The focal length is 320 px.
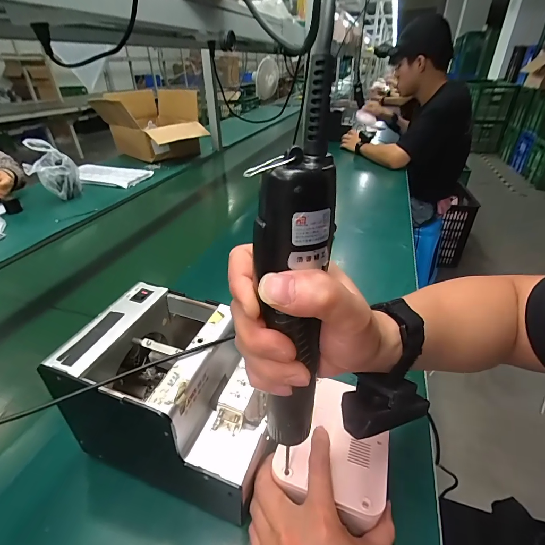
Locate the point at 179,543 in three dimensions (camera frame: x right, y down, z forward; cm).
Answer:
(-8.2, 23.9, 28.0)

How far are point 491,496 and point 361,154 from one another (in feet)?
4.214

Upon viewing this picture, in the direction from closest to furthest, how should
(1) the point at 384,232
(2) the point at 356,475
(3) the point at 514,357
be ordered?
(2) the point at 356,475, (3) the point at 514,357, (1) the point at 384,232

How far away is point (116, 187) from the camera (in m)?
1.062

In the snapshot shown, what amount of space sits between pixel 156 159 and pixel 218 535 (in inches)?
52.24

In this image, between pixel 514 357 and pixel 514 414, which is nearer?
pixel 514 357

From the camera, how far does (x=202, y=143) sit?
1.411 meters

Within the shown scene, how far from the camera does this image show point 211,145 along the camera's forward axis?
1478 millimetres

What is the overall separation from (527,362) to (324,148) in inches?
12.43

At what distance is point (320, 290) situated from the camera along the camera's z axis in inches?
5.87

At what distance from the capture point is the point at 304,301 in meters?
0.149

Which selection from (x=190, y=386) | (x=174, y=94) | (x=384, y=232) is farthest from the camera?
(x=174, y=94)

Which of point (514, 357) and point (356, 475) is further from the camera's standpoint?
point (514, 357)

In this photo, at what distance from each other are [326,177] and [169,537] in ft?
1.092

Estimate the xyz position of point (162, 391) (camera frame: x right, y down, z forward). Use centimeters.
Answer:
(-8.3, 9.0, 24.0)

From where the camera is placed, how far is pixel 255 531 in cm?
26.2

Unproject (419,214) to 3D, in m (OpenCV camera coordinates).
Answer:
(0.656, -0.260, 1.416)

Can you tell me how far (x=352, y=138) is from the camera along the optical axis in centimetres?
143.9

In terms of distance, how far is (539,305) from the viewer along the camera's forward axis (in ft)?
0.958

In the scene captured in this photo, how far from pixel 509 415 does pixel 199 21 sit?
1.377 meters

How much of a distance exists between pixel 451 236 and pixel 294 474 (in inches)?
76.75

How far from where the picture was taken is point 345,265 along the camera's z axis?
681 mm

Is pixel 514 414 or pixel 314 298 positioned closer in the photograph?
pixel 314 298
